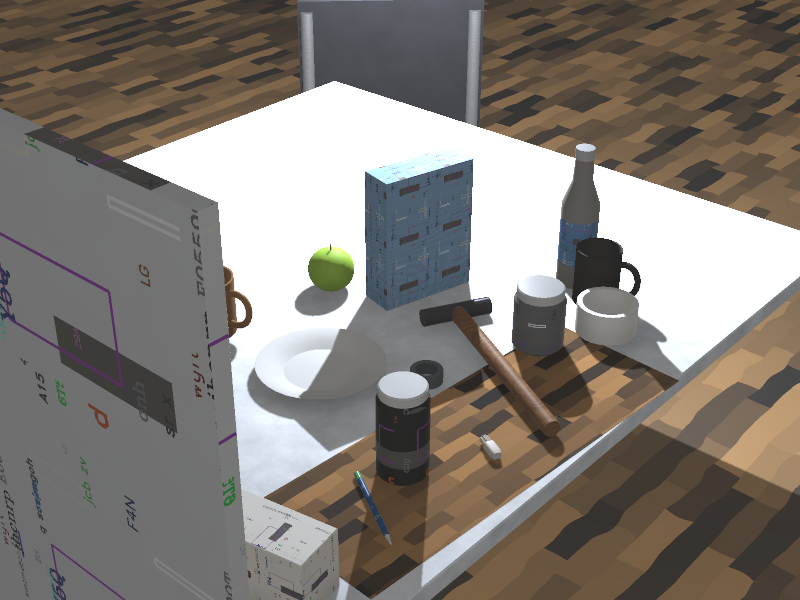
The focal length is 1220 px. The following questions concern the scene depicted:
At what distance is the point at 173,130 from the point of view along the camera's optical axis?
4265mm

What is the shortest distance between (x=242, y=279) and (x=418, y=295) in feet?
0.953

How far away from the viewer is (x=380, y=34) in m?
2.767

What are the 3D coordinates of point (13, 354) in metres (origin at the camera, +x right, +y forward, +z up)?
(-0.376, 1.188, -0.053)

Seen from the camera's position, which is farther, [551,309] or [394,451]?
[551,309]

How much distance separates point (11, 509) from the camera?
1343mm

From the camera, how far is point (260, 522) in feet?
4.365

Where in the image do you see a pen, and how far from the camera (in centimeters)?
(372, 506), 147.2 centimeters

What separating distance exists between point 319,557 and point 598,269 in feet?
2.438

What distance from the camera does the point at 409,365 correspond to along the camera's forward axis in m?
1.753

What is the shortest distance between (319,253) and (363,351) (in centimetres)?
22.0

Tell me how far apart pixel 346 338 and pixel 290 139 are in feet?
2.588

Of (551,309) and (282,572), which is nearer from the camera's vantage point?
(282,572)

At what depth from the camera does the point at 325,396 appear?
1660 millimetres

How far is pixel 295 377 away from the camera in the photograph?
67.66 inches

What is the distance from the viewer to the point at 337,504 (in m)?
1.487

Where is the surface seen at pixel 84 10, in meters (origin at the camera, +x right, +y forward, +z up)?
(-1.413, 5.464, 1.296)

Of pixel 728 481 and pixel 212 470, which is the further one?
pixel 728 481
